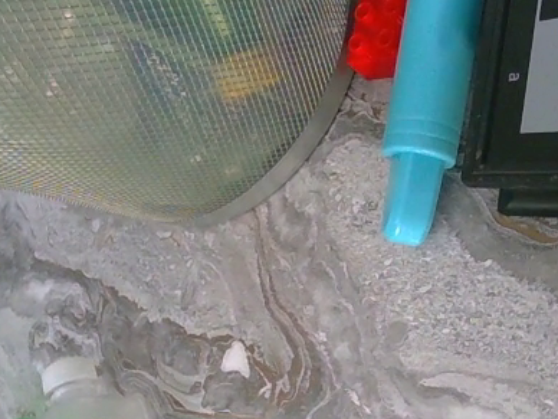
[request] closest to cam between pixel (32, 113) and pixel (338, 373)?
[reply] Pixel (32, 113).
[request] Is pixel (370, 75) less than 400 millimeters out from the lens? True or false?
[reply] True.
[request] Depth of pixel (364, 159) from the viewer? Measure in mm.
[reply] 277 millimeters.
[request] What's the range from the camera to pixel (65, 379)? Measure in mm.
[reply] 327 millimeters.
